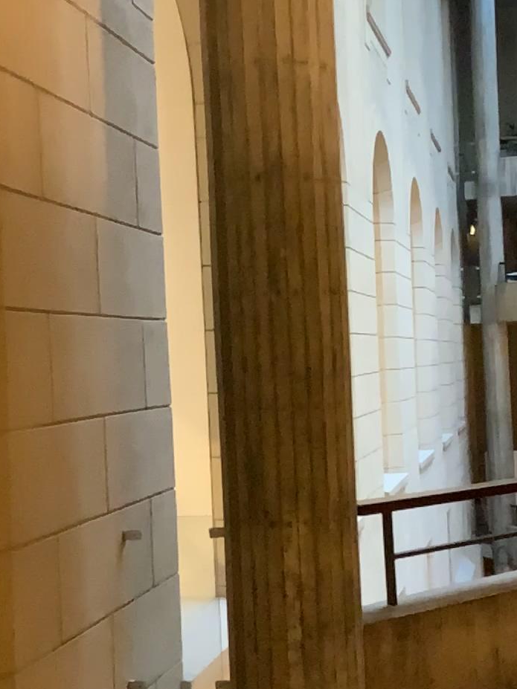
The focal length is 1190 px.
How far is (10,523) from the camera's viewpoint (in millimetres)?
3806

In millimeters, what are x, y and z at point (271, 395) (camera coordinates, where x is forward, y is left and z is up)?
(4388, -51, -189)

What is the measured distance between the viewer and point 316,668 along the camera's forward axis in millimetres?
4385

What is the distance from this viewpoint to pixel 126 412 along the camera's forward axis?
4727 millimetres

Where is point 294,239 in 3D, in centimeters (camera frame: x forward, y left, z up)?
(438, -13, 39)

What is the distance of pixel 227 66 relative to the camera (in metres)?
4.40

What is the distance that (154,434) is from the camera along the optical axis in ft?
16.1

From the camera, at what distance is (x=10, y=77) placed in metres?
3.94

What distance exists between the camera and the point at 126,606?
4.67m

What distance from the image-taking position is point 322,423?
174 inches

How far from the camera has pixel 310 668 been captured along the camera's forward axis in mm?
4383

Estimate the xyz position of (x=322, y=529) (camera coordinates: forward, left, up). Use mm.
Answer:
(4407, -238, -689)
